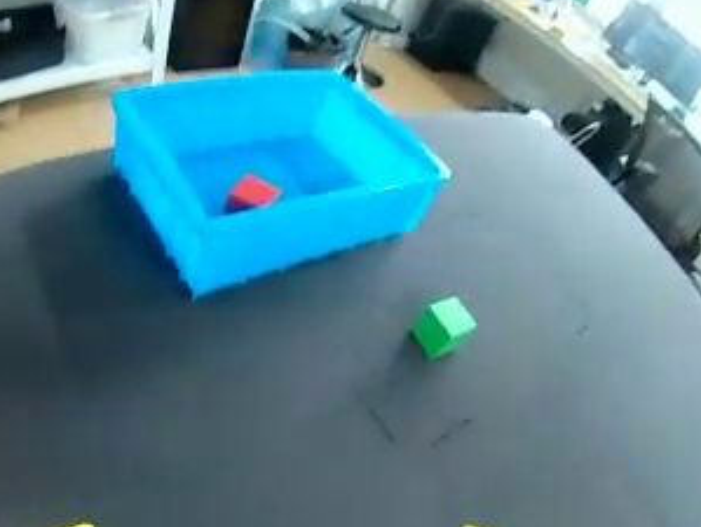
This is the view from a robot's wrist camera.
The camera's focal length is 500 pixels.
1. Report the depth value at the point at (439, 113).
~67.5 cm
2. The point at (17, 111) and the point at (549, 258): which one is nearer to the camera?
the point at (549, 258)
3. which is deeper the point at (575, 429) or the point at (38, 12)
the point at (38, 12)
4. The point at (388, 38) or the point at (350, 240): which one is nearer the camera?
the point at (350, 240)
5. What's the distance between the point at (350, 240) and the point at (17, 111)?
~164.2 cm
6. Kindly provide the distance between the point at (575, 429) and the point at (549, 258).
~21.3 cm
